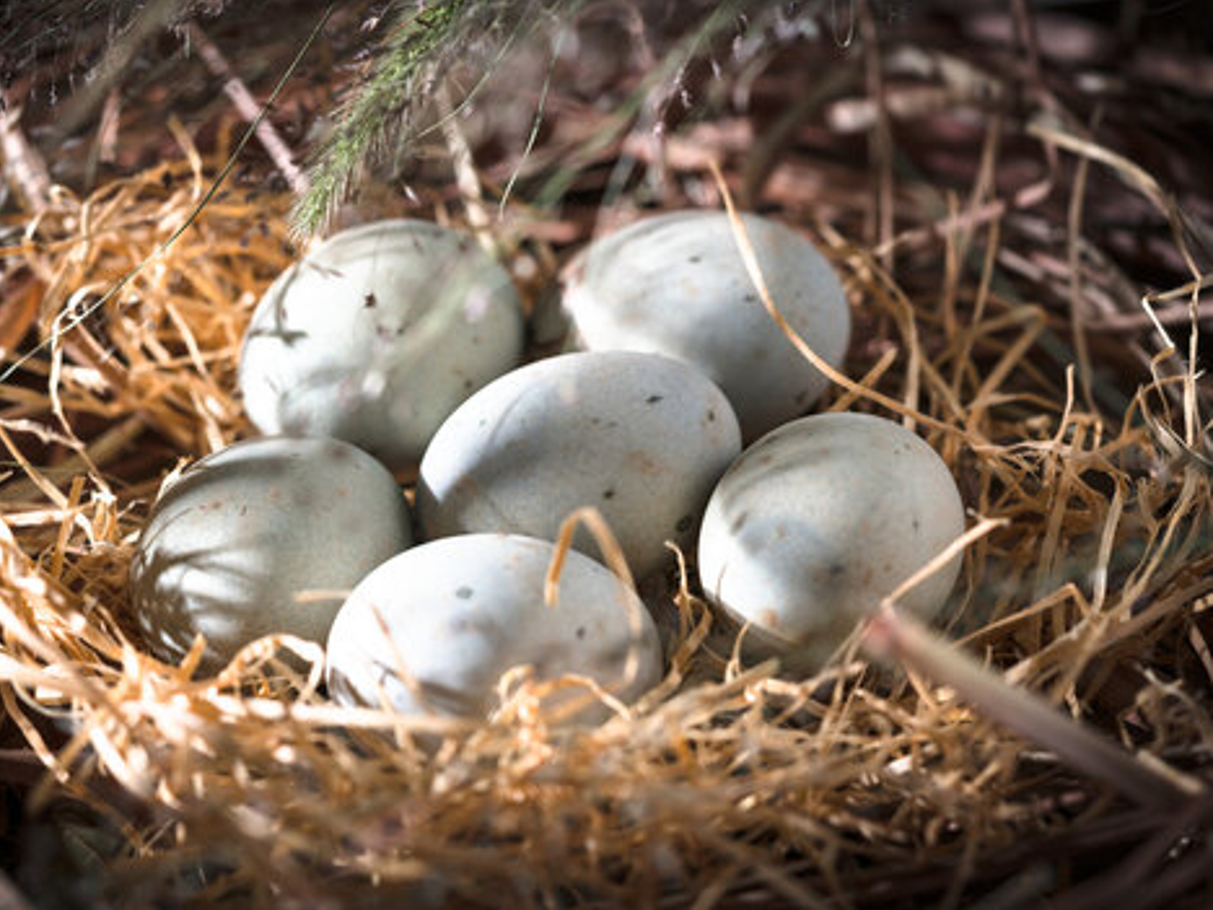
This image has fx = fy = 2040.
As for the egg at (488,631) and the stick at (1027,714), the farther away is the egg.
A ruler laid along the egg at (488,631) would read about 2.4 in.
From the egg at (488,631) to the stick at (1027,714) it is 4.1 in.
